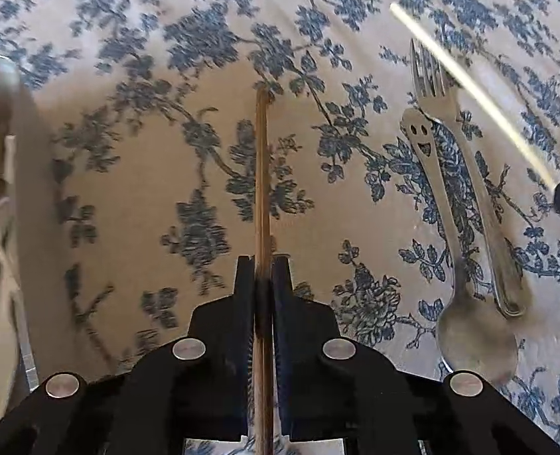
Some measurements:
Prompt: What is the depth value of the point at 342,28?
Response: Its depth is about 10.3 inches.

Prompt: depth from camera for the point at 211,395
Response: 3.0 inches or so.

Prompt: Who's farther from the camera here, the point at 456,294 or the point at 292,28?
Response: Farther: the point at 292,28

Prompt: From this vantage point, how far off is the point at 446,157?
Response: It's 8.8 inches away.

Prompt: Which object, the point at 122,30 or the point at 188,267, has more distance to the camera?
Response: The point at 122,30 is further away.

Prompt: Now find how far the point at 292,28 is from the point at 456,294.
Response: Close to 7.9 inches.

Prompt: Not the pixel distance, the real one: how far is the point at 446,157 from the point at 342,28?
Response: They're about 4.7 inches apart.

